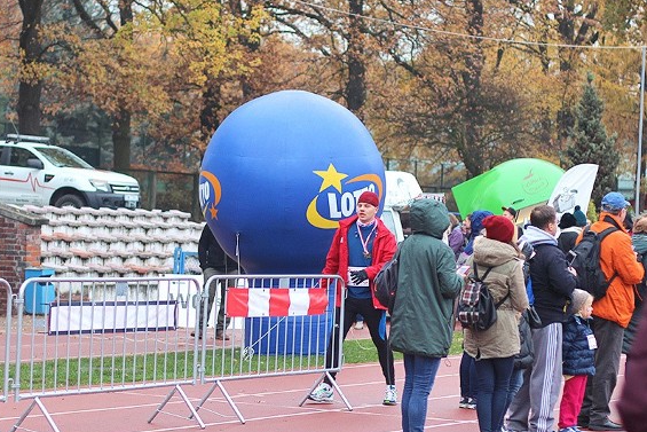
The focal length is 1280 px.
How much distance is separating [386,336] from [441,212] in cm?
322

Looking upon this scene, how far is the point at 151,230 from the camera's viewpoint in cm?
2611

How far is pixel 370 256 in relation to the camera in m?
12.4

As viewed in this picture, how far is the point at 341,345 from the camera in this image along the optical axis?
41.1ft

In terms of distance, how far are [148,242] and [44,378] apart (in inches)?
621

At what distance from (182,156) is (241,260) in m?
34.2

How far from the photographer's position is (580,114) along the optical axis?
131 feet

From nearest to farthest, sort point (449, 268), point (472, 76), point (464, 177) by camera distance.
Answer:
point (449, 268) → point (472, 76) → point (464, 177)

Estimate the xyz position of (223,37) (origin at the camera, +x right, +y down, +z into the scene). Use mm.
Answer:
(-2514, -4507, 32343)

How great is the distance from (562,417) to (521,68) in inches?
1464

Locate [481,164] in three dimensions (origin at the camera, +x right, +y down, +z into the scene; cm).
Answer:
(545, -178, 4434)

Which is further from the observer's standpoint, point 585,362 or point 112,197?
point 112,197

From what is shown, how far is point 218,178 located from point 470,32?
26493mm

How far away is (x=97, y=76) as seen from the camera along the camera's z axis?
34976mm

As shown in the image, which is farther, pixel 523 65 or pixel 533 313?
pixel 523 65

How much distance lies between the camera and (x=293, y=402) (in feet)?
42.5

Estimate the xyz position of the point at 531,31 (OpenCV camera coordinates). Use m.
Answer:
(7.06, -6.24, 43.55)

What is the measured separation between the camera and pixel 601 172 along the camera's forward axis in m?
39.4

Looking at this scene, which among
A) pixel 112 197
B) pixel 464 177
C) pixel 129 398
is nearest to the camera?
pixel 129 398

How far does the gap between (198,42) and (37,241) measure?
1024 cm

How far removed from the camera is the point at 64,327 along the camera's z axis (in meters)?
10.7

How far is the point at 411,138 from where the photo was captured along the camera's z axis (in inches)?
1736

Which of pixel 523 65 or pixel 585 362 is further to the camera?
pixel 523 65
